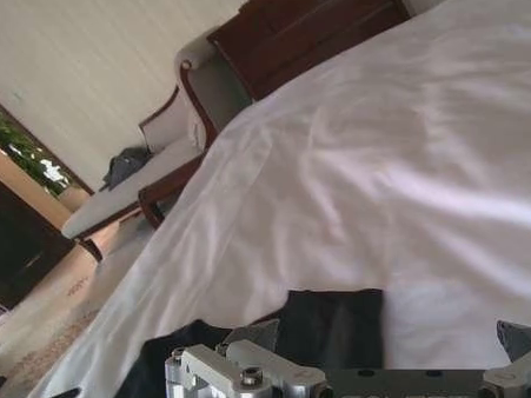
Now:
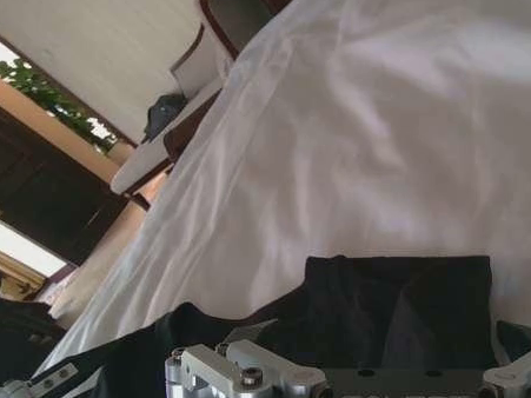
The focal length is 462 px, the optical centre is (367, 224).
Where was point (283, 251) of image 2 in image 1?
[268, 288]
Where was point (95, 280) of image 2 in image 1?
[31, 325]
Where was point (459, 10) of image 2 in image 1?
[389, 147]
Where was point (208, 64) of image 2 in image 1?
[179, 125]
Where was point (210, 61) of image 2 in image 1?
[180, 123]
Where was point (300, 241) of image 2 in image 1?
[281, 282]
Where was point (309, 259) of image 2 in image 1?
[290, 291]
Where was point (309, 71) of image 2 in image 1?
[285, 163]
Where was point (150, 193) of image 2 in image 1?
[100, 239]
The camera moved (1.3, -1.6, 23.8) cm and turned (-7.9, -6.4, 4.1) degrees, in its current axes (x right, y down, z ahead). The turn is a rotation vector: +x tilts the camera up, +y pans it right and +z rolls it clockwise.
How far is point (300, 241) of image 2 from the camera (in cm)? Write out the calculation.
In image 1: (281, 282)
Lens distortion: small
Corrected for the turn = (281, 282) rotated by (7.9, 6.4, -4.1) degrees = (336, 222)
Shift in x = 336 - 300 = 36 px
Pixels from centre = 336 - 367 = -31 px
Depth = (focal length * move right - pixels from centre * move ahead) / shift = (462 * 1.3 - (-31) * 23.8) / 36 = (600.6 - (-737.8)) / 36 = 1338.4 / 36 = 37.2 cm
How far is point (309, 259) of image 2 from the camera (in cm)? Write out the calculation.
In image 1: (290, 291)
Lens distortion: small
Corrected for the turn = (290, 291) rotated by (7.9, 6.4, -4.1) degrees = (345, 230)
Shift in x = 345 - 309 = 36 px
Pixels from centre = 345 - 367 = -22 px
Depth = (focal length * move right - pixels from centre * move ahead) / shift = (462 * 1.3 - (-22) * 23.8) / 36 = (600.6 - (-523.6)) / 36 = 1124.2 / 36 = 31.2 cm
